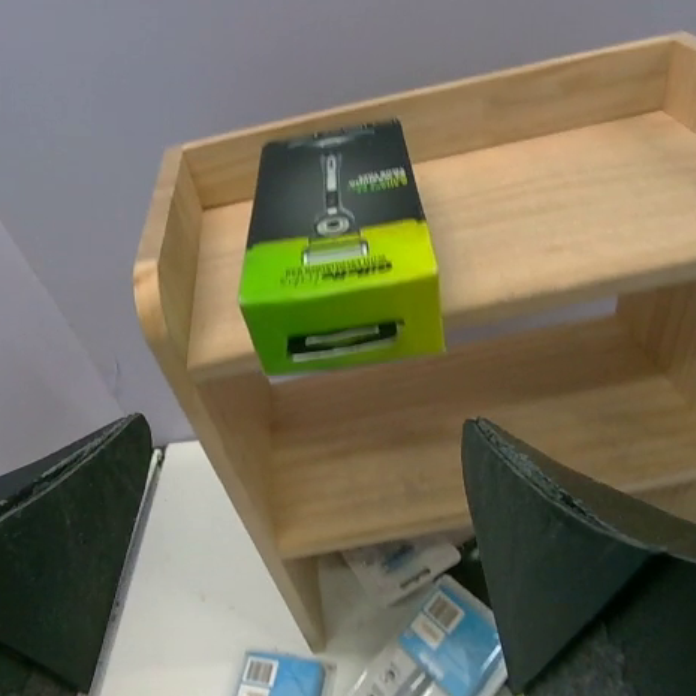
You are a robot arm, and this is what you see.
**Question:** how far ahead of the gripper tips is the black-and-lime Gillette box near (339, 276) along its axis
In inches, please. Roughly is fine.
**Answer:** 5 in.

